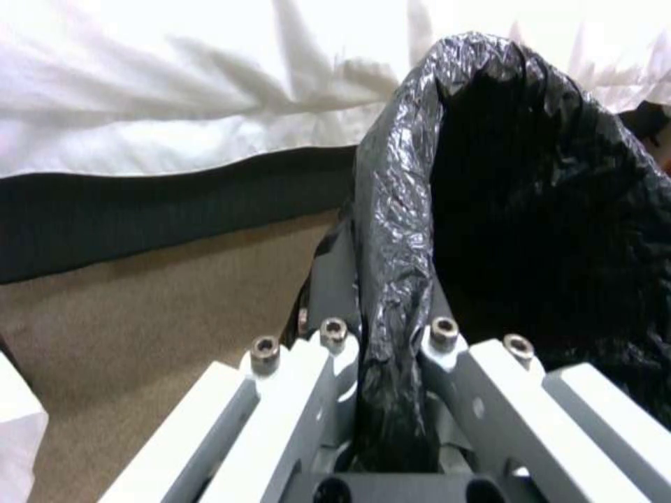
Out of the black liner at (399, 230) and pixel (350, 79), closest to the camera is the black liner at (399, 230).
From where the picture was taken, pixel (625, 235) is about 0.202 metres away.
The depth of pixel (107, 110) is 0.178 metres.
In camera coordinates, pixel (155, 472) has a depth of 0.060 metres.
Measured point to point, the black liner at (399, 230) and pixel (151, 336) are 0.496 metres apart.
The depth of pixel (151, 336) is 0.493 metres.
